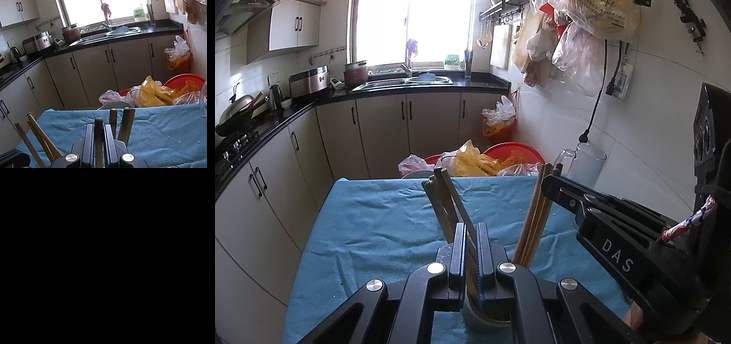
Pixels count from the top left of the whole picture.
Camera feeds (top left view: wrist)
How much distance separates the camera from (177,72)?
1103mm

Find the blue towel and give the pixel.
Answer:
[171,140]

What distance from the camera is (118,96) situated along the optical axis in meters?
0.87

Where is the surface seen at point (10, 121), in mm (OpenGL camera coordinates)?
(-754, -301, -1000)

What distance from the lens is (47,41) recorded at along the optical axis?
60.37 inches

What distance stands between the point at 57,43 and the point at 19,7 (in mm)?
723

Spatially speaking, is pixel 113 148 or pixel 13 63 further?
pixel 13 63

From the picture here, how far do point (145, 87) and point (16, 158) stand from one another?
2.282 ft

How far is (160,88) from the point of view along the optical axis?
0.77 m

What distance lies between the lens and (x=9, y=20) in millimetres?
1293

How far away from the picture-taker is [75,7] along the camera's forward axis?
1.82 m

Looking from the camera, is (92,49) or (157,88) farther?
(92,49)

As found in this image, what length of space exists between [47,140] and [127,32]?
135.7 centimetres

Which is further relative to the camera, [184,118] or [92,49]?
[92,49]

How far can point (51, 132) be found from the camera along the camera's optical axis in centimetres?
45.2

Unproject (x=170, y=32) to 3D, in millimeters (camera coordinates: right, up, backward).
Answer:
(584, 449, -1134)

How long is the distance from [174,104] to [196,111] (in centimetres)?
31.5

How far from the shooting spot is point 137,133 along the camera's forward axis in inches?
14.84
